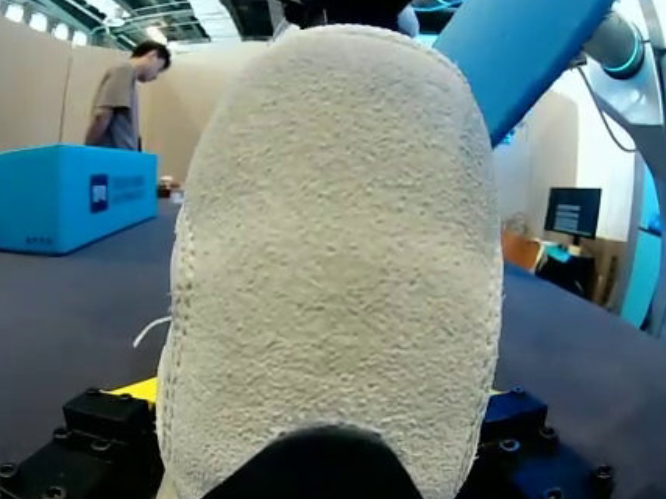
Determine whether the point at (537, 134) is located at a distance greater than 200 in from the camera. No
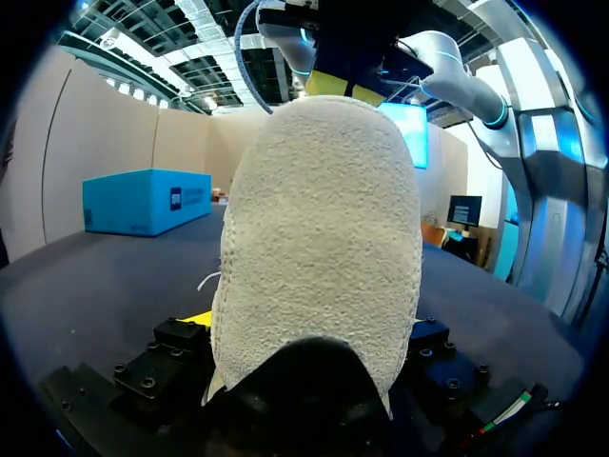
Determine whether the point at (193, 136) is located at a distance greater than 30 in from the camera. Yes
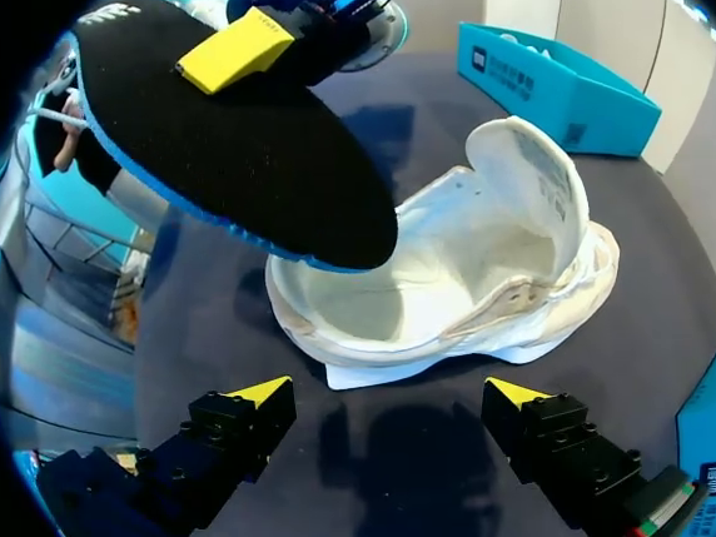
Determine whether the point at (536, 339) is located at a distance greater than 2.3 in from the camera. Yes
